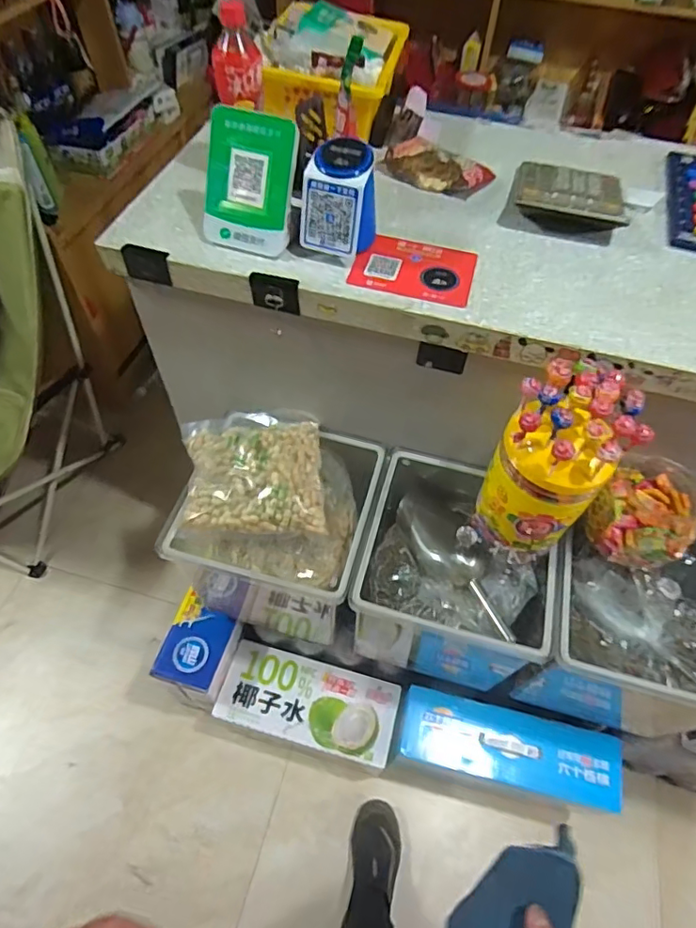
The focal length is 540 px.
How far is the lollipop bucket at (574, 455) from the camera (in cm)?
71.0
